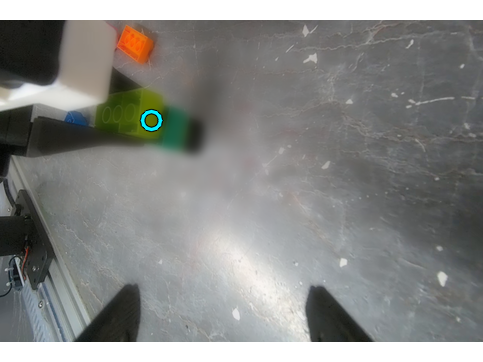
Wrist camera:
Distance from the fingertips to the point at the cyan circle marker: 14.1 cm.
